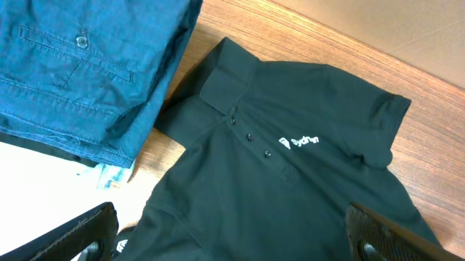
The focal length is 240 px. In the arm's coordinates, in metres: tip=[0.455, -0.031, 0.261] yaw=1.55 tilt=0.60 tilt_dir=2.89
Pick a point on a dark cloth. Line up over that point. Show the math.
Dark cloth: pixel (30, 144)
Going straight down, the gripper lands at: (203, 174)
Error right in the image ~ -0.228 m
Error up in the image ~ 0.037 m
Image right, in the arm's axes = (cos(yaw), sin(yaw)) = (cos(1.55), sin(1.55)) = (0.021, 1.000)
Image up, in the arm's axes = (-sin(yaw), cos(yaw)) = (-1.000, 0.021)
Move = error right * image right + error up * image up = -0.228 * (0.021, 1.000) + 0.037 * (-1.000, 0.021) = (-0.042, -0.227) m
Goal = tip + move = (0.455, -0.031) + (-0.042, -0.227) = (0.413, -0.258) m
Distance to move = sqrt((-0.042)**2 + (-0.227)**2) = 0.231 m
Lined up to begin with (within 0.02 m)? 0.231 >= 0.02, so no
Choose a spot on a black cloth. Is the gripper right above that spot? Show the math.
Black cloth: pixel (254, 195)
Going straight down, the gripper lands at: (203, 174)
Error right in the image ~ 0.078 m
Error up in the image ~ -0.031 m
Image right, in the arm's axes = (cos(yaw), sin(yaw)) = (cos(1.55), sin(1.55)) = (0.021, 1.000)
Image up, in the arm's axes = (-sin(yaw), cos(yaw)) = (-1.000, 0.021)
Move = error right * image right + error up * image up = 0.078 * (0.021, 1.000) + (-0.031) * (-1.000, 0.021) = (0.033, 0.077) m
Goal = tip + move = (0.455, -0.031) + (0.033, 0.077) = (0.488, 0.046) m
Distance to move = sqrt(0.033**2 + 0.077**2) = 0.084 m
Lined up (within 0.02 m)? 0.084 >= 0.02, so no
